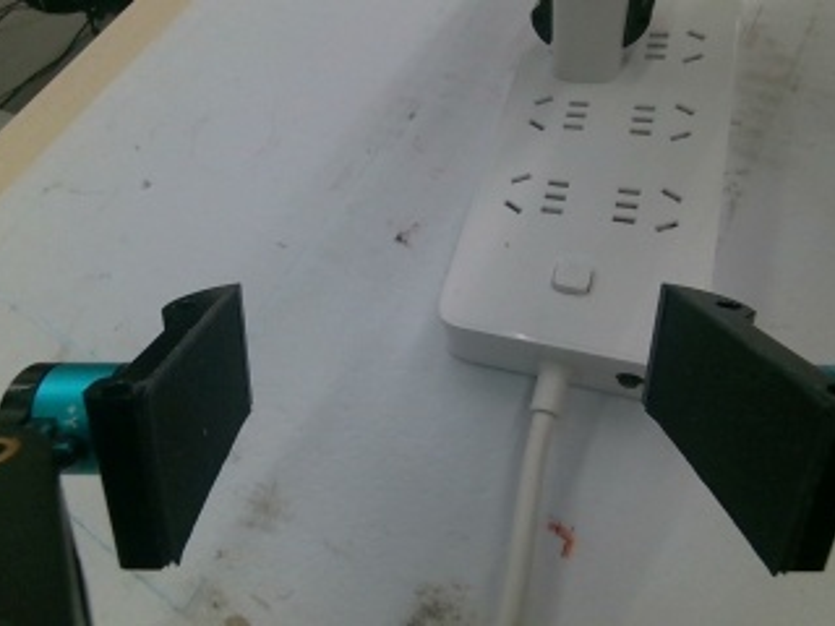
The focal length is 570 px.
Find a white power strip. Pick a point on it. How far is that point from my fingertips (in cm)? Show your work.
Where the fingertips would meet: pixel (447, 323), depth: about 11.2 cm
White power strip: pixel (591, 228), depth: about 20.2 cm
Ahead = object depth - fingertip depth = 20.2 - 11.2 = 9.0 cm
Right of the fingertips: about 5.9 cm
Down from the fingertips: about -3.2 cm
Straight-line distance = sqrt(ahead^2 + right^2 + down^2) = sqrt(9.0^2 + 5.9^2 + (-3.2)^2) = 11.2 cm
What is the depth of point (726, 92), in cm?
21.7
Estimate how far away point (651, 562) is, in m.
0.176
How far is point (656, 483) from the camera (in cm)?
18.6
